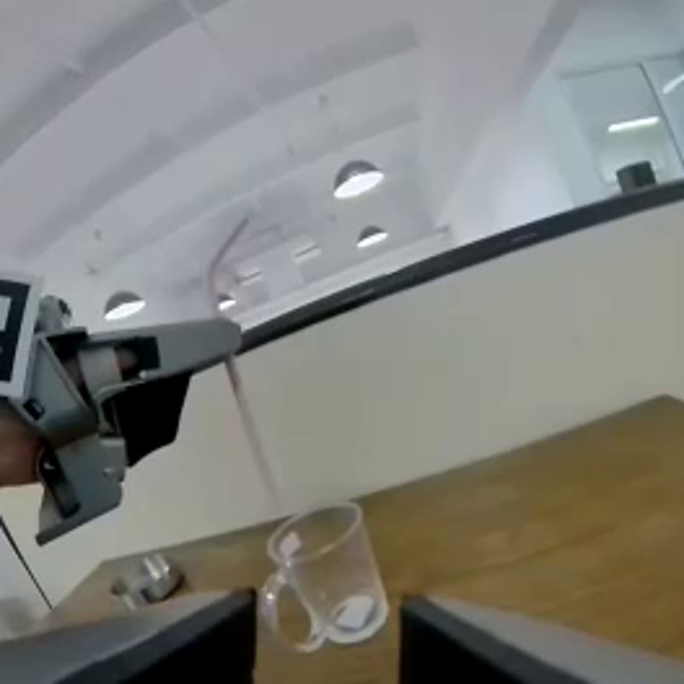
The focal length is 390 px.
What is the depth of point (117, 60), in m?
2.339
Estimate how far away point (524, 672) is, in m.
0.054
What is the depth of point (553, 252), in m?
0.456
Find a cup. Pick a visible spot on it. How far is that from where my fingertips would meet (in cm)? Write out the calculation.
Where the fingertips would meet: at (302, 582), depth ≈ 10.7 cm
Cup: at (327, 579), depth ≈ 28.2 cm
Forward = object depth - fingertip depth = 28.2 - 10.7 = 17.5 cm
Right of the fingertips ≈ 0.7 cm
Down from the fingertips ≈ 8.5 cm
Straight-line distance = √(forward² + right² + down²) = √(17.5² + 0.7² + 8.5²) = 19.5 cm
